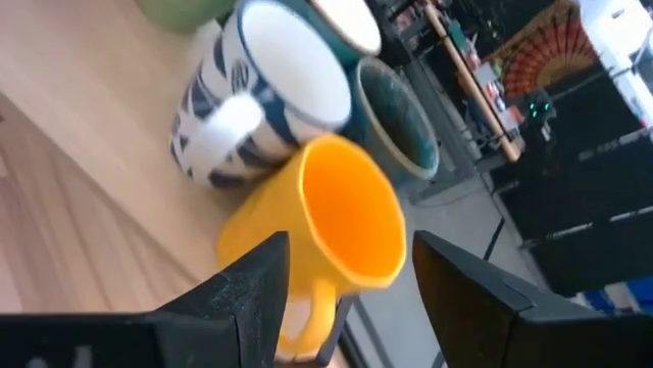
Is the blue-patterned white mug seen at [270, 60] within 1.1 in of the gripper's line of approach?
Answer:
no
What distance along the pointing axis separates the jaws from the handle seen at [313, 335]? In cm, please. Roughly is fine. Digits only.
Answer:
3
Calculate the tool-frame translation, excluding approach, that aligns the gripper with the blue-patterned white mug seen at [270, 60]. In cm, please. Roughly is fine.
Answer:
left: 4; up: 6
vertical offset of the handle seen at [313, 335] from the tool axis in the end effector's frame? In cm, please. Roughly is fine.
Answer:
down: 7
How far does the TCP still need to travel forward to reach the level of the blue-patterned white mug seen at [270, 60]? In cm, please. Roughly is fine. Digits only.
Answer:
8
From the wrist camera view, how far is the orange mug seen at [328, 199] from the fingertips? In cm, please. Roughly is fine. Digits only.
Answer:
12
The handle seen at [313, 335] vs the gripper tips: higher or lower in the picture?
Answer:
lower
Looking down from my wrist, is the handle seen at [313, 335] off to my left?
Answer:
yes
